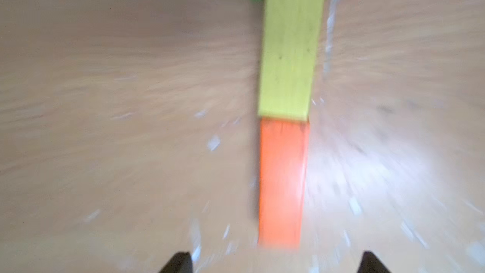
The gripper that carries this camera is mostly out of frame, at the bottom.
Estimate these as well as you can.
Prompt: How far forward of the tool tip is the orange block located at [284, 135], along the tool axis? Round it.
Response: 3 inches forward.

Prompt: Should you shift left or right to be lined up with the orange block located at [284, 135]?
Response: For the orange block located at [284, 135], it's right.

